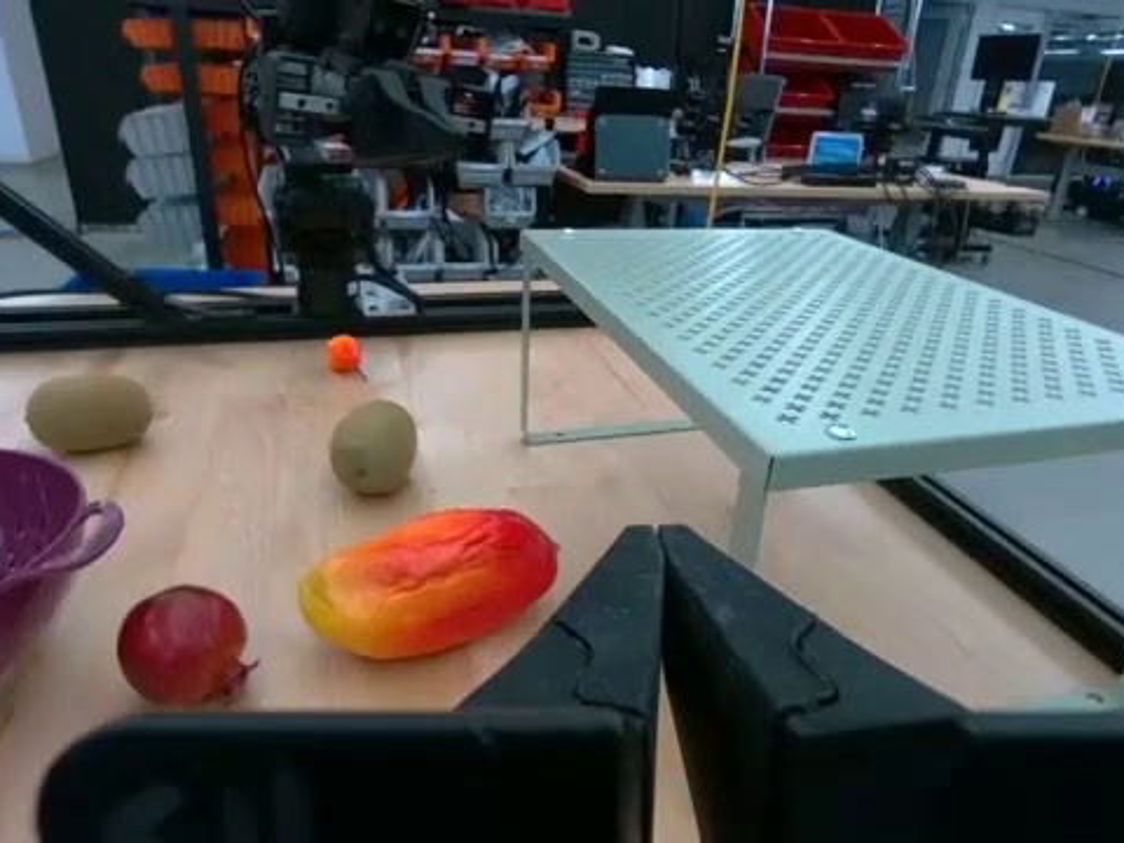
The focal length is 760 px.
Looking at this photo, what's the depth of the fruit seen at column 406, row 595? Spell it out. -> Thirty-three centimetres.
For my lab report, what is the width of the fruit seen at column 406, row 595? Spell it out. -> Six centimetres.
I'm curious how long the fruit seen at column 406, row 595 is. Spell it out. -> Eleven centimetres.
